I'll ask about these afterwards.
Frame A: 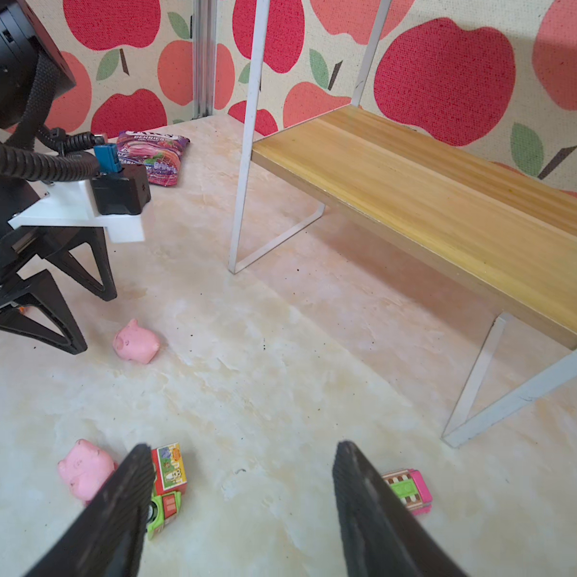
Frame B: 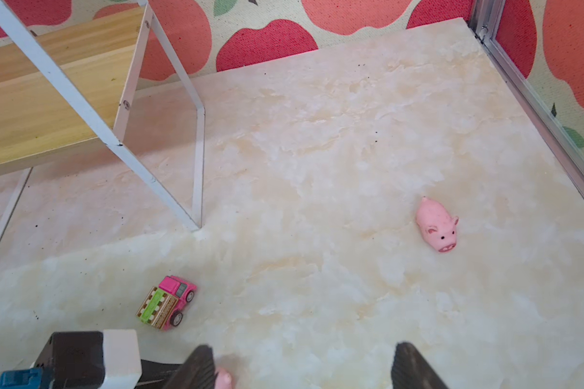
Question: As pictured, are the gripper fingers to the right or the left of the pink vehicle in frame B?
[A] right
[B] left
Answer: A

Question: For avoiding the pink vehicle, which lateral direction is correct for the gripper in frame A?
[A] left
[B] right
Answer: A

